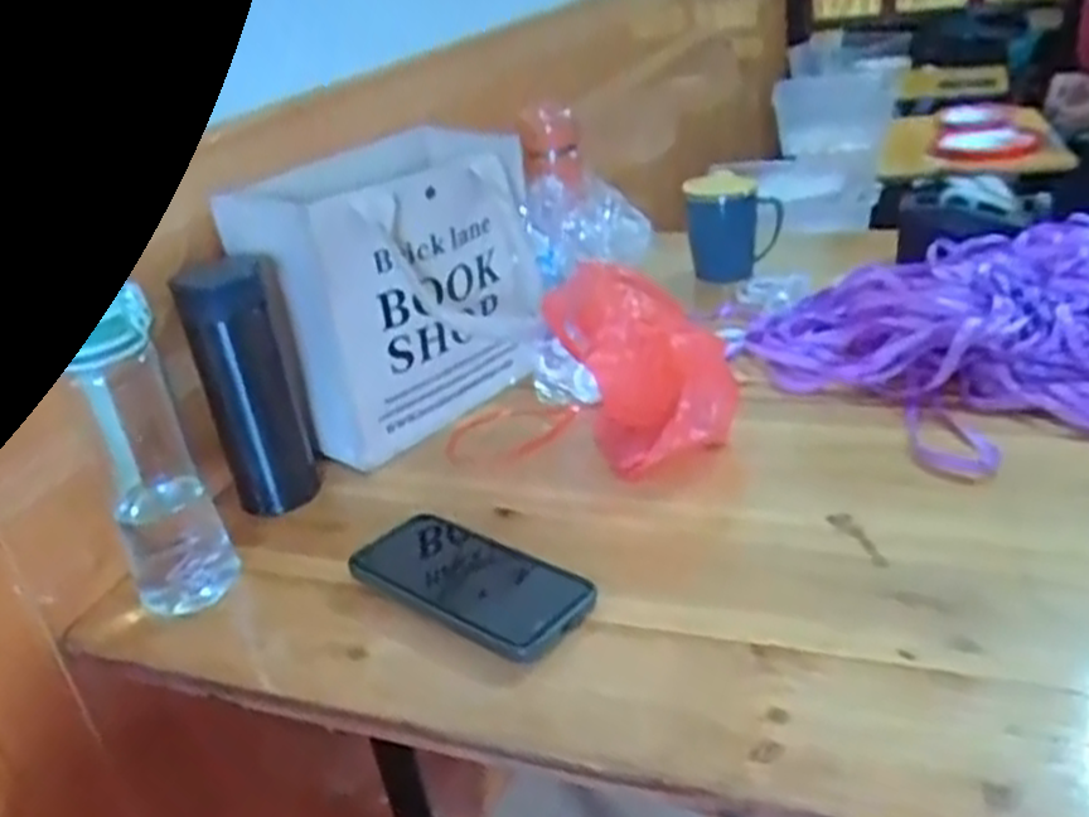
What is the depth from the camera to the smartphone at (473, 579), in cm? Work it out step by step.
Opposite edges: (369, 543), (571, 628)
Real size across the view ≈ 14.4 cm
Size in the image = √((571 - 369)² + (628 - 543)²) = 219 px
Focal length ≈ 940 px
Distance = focal length · real size / size in the image = 940 · 14.4 / 219 = 61.8 cm
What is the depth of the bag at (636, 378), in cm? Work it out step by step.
Opposite edges: (588, 262), (672, 456)
Real size across the view ≈ 16.3 cm
Size in the image = √((672 - 588)² + (456 - 262)²) = 211 px
Distance = focal length · real size / size in the image = 940 · 16.3 / 211 = 72.6 cm
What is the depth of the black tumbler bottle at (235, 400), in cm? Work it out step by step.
Opposite edges: (210, 260), (282, 513)
Real size across the view ≈ 20.4 cm
Size in the image = √((282 - 210)² + (513 - 260)²) = 263 px
Distance = focal length · real size / size in the image = 940 · 20.4 / 263 = 72.9 cm
